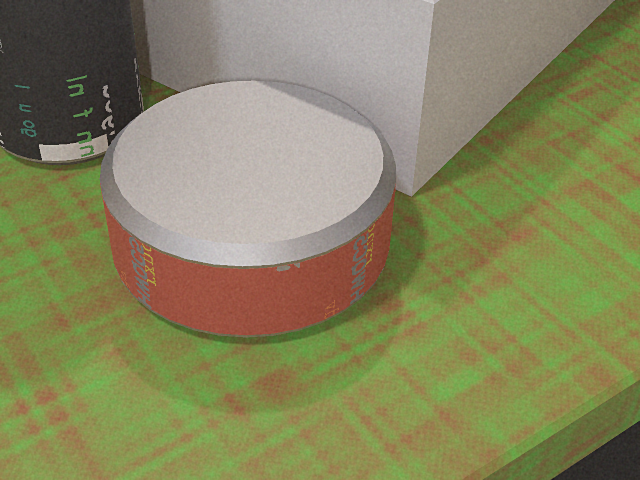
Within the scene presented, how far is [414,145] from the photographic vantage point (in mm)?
292

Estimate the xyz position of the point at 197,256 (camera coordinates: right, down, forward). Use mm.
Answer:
(-31, 4, 236)

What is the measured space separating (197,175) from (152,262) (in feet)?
0.093

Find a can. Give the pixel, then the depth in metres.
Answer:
(249, 207), 0.246 metres

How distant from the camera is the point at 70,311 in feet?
0.866

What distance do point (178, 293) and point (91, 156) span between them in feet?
0.283

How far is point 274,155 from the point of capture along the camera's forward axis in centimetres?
26.3

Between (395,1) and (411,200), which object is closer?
(395,1)

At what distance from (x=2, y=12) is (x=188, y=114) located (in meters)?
0.062

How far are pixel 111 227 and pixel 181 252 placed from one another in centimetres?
2.9

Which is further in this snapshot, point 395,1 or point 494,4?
point 494,4

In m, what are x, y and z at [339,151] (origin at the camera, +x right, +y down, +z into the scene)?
(0.006, -0.025, 0.266)

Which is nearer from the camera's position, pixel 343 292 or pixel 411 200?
pixel 343 292

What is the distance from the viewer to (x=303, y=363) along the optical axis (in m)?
0.252

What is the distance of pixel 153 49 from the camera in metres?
0.344

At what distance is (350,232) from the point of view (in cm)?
24.4

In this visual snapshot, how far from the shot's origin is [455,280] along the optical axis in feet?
0.910

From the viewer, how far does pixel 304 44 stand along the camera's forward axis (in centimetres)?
29.7
